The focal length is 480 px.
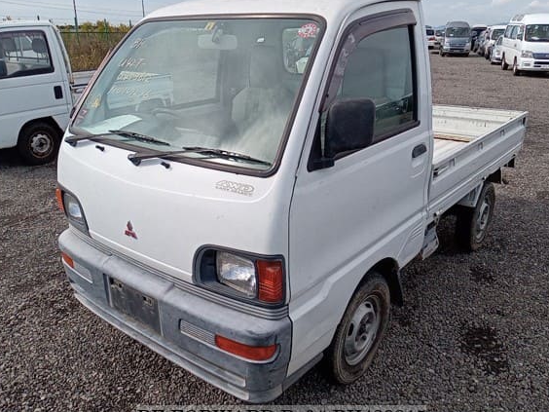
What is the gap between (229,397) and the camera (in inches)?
110

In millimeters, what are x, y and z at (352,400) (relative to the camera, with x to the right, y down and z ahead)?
(450, 1116, 2769)

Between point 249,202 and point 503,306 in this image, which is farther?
point 503,306

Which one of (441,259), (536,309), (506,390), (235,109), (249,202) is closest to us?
(249,202)

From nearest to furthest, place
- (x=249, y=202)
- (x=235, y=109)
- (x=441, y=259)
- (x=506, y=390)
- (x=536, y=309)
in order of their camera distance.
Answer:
(x=249, y=202) < (x=235, y=109) < (x=506, y=390) < (x=536, y=309) < (x=441, y=259)

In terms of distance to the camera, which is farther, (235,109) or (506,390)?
(506,390)

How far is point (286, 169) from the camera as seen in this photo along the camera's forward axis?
2007 millimetres

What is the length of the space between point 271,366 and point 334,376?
0.76 m

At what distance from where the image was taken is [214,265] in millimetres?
2174

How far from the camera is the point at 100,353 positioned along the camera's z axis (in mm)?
3155

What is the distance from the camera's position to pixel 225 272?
2.14m

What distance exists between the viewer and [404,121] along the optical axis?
2.83 metres

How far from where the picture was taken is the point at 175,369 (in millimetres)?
2993

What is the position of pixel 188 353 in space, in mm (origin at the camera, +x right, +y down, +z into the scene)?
(-410, 699, 2306)

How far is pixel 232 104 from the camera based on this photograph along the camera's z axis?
241 centimetres

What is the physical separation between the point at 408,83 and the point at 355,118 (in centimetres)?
99

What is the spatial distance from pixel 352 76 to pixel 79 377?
2.38 m

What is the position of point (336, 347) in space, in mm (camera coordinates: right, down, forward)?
(331, 754, 2576)

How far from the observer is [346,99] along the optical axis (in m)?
2.23

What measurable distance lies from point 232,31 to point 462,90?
14268 millimetres

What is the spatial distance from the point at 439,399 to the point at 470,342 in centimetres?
66

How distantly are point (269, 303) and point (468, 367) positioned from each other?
1.69 meters

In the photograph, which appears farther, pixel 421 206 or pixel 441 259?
pixel 441 259
